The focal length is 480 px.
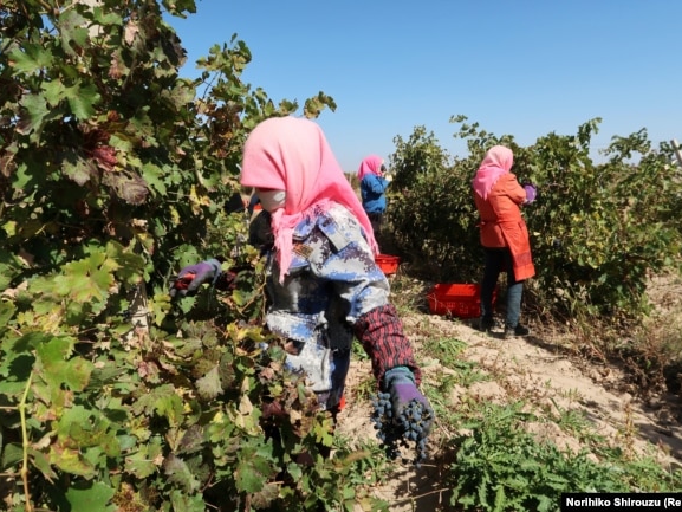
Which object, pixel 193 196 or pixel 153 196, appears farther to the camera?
pixel 193 196

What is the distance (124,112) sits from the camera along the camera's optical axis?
4.51 ft

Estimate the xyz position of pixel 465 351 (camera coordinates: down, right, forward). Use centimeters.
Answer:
(84, 109, 427)

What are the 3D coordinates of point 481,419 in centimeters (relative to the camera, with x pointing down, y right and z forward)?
(97, 83, 289)

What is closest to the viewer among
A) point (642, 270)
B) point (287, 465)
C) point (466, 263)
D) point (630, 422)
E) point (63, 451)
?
point (63, 451)

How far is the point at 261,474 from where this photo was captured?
1198 mm

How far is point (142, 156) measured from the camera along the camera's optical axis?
1.47 meters

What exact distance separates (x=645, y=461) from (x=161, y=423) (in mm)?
2657

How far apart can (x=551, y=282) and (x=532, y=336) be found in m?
0.62

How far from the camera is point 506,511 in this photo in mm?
2147

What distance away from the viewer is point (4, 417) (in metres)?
0.71

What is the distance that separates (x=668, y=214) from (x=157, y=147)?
5.01 meters

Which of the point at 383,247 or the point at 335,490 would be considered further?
the point at 383,247

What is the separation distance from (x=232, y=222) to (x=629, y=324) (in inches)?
155

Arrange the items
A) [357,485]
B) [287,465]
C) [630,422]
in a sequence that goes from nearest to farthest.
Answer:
[287,465] < [357,485] < [630,422]

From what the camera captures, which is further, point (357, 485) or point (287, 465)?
point (357, 485)

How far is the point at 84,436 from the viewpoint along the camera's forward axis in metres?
0.73

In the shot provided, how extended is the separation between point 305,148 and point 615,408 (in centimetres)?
318

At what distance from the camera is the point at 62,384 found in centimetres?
79

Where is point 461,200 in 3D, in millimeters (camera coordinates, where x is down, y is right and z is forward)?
(-707, 1533, 6186)

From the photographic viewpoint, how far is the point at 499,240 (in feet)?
15.0

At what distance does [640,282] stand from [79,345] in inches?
189

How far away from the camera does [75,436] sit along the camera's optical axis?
0.72 m
